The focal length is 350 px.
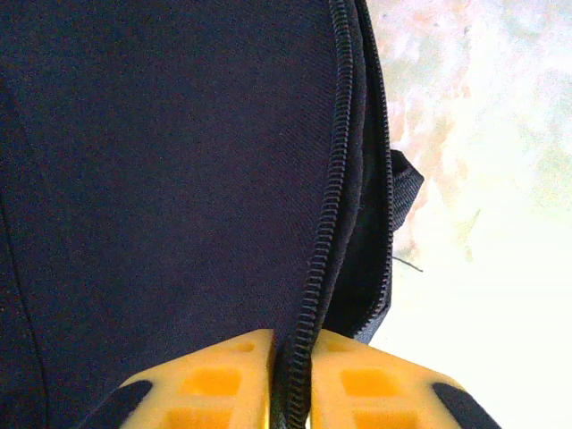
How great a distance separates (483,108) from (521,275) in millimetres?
84

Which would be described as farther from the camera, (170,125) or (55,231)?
(55,231)

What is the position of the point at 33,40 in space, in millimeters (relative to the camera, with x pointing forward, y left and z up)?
(161, 117, 80)

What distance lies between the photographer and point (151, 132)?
0.485ft

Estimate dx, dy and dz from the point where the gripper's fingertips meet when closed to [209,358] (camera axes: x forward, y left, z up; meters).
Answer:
(-0.023, 0.017, 0.000)

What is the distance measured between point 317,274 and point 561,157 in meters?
0.157

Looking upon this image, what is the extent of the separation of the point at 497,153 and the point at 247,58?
0.424ft

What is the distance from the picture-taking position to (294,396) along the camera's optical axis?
0.245 feet

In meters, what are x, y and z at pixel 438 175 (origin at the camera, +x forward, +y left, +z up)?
(0.176, -0.077, 0.019)

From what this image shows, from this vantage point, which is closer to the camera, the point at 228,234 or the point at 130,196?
the point at 228,234

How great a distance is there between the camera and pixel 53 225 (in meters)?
0.166

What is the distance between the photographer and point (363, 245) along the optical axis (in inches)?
3.96

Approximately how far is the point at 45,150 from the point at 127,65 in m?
0.057

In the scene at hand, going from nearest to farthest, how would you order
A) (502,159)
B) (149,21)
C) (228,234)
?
(228,234)
(149,21)
(502,159)

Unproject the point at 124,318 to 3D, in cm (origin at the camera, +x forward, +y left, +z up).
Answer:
(15.3, 7.1, -4.6)

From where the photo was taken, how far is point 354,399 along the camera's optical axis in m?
0.059

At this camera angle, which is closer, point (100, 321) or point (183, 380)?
point (183, 380)

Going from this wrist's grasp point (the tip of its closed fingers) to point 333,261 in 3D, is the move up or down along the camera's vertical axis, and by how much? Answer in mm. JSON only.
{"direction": "up", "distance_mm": 19}

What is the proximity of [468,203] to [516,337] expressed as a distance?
6.9cm

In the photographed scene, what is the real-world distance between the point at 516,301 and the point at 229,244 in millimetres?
143

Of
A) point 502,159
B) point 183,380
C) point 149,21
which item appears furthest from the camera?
point 502,159

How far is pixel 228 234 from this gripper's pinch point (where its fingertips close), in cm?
4.6

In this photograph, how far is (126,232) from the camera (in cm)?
15.3

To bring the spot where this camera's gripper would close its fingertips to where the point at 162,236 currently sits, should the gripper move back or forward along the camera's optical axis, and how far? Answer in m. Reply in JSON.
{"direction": "forward", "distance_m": 0.048}

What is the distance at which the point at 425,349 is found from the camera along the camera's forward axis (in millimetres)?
177

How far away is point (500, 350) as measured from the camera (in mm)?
171

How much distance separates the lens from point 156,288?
0.474 ft
